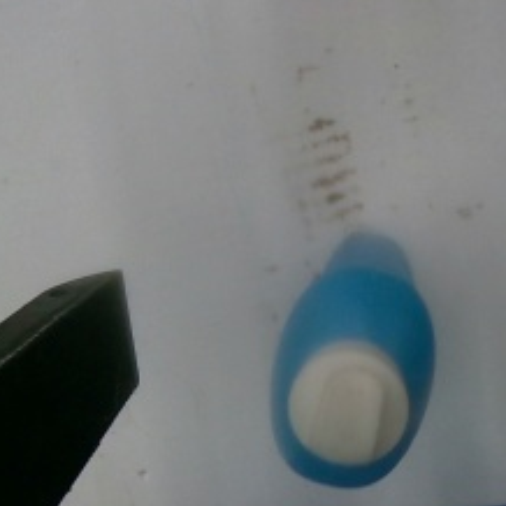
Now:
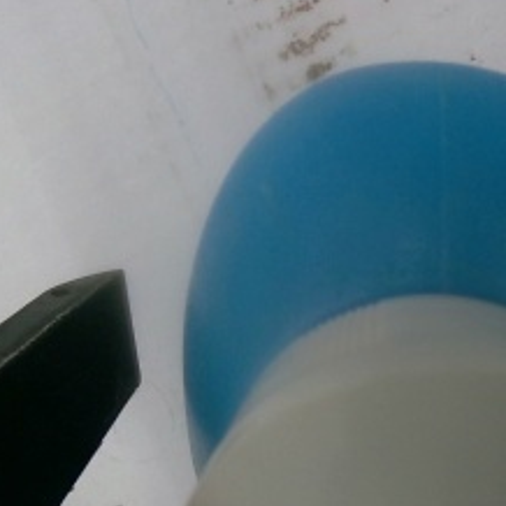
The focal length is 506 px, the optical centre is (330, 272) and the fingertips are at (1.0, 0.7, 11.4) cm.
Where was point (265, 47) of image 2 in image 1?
[304, 179]
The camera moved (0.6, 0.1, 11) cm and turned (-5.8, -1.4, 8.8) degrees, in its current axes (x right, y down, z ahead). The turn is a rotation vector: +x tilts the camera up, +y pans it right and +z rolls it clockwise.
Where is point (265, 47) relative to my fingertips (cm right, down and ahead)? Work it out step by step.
Match in image 1: (304, 179)
Lens distortion: small
With the camera's turn undone = (304, 179) rotated by (5.8, 1.4, -8.8) degrees = (298, 130)
Disparity in y = 130 - 47 = 83 px
Pixels from centre = 130 - 272 = -142 px
Depth = (focal length · move down - pixels from centre · move ahead) / disparity = (506 · 0.1 - (-142) · 11) / 83 = (50.6 - (-1562)) / 83 = 1612.6 / 83 = 19.4 cm
Right of the camera = (x - centre x) · depth / focal length = (265 - 330) · 19.4 / 506 = -2.5 cm
Down from the camera = (y - centre y) · depth / focal length = (47 - 272) · 19.4 / 506 = -8.6 cm
From the fingertips = (right, down, depth) - fingertips = (-2.5, -8.6, 19.4) - (1.0, 0.7, 11.4) = (-3.5, -9.3, 8.0) cm
Between the fingers? no
